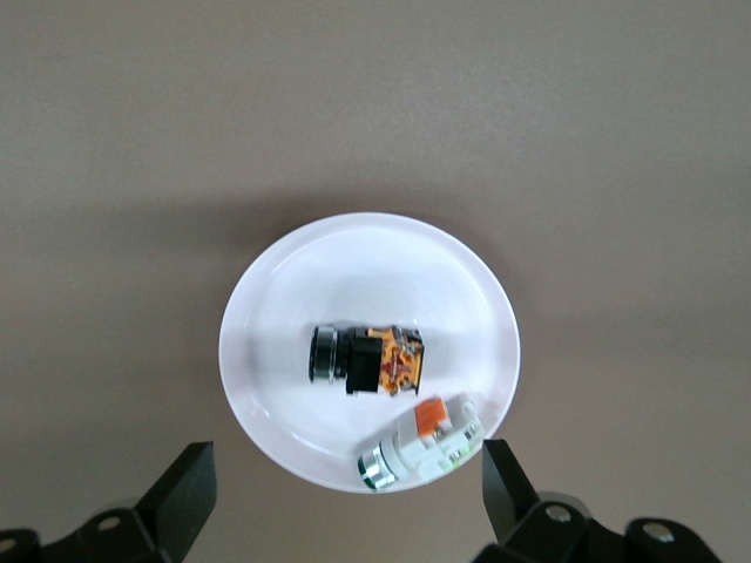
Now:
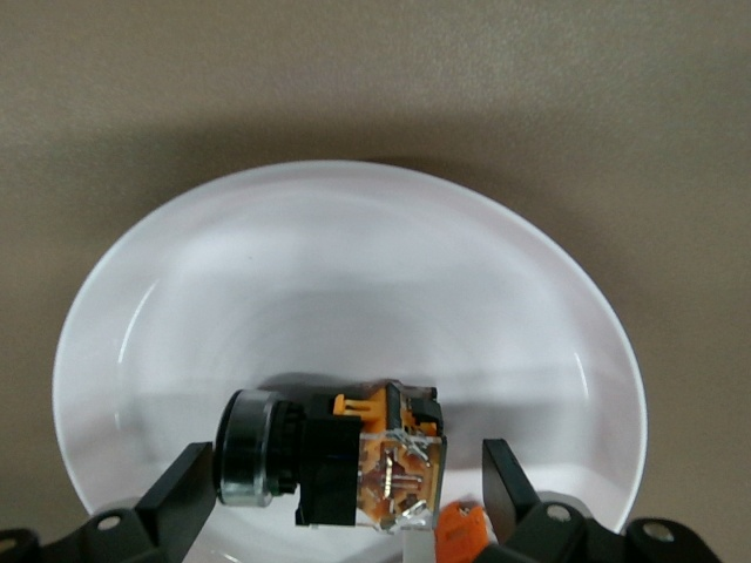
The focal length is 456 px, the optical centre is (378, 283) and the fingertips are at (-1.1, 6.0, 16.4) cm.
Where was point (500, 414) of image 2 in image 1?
[451, 344]
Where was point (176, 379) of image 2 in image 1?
[280, 323]
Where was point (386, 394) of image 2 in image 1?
[393, 330]
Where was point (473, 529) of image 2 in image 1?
[435, 409]
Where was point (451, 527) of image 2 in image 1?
[424, 409]
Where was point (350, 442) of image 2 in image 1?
[377, 347]
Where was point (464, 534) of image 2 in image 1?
[431, 411]
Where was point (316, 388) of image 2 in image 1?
[356, 327]
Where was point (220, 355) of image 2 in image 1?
[304, 310]
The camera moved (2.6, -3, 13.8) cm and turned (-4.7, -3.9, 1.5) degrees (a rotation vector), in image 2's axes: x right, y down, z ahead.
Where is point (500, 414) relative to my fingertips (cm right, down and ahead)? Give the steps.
Same point in image 1: (451, 344)
Lens distortion: small
Without the rotation = (451, 344) rotated by (4.7, 3.9, -1.5) degrees = (484, 304)
Parallax in y = 304 - 414 = -110 px
Pixels from centre = 304 - 283 = 21 px
Depth = (focal length * move down - pixels from centre * move ahead) / parallax = (456 * (-3) - 21 * 13.8) / (-110) = (-1368 - 289.8) / (-110) = -1657.8 / (-110) = 15.1 cm
Right of the camera = (x - centre x) * depth / focal length = (500 - 378) * 15.1 / 456 = 4.0 cm
Down from the camera = (y - centre y) * depth / focal length = (414 - 283) * 15.1 / 456 = 4.3 cm
From the fingertips = (right, down, depth) - fingertips = (4.0, 4.3, 15.1) - (-1.1, 6.0, 16.4) = (5.1, -1.7, -1.3) cm
Between the fingers? no
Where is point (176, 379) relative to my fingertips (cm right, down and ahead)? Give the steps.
Same point in image 1: (280, 323)
Lens distortion: small
Without the rotation = (280, 323) rotated by (4.7, 3.9, -1.5) degrees = (313, 287)
Parallax in x = 313 - 176 = 137 px
Pixels from centre = 313 - 378 = -65 px
Depth = (focal length * move right - pixels from centre * move ahead) / parallax = (456 * 2.6 - (-65) * 13.8) / 137 = (1185.6 - (-897)) / 137 = 2082.6 / 137 = 15.2 cm
Right of the camera = (x - centre x) * depth / focal length = (176 - 378) * 15.2 / 456 = -6.7 cm
Down from the camera = (y - centre y) * depth / focal length = (379 - 283) * 15.2 / 456 = 3.2 cm
From the fingertips = (right, down, depth) - fingertips = (-6.7, 3.2, 15.2) - (-1.1, 6.0, 16.4) = (-5.6, -2.8, -1.2) cm
Between the fingers? no
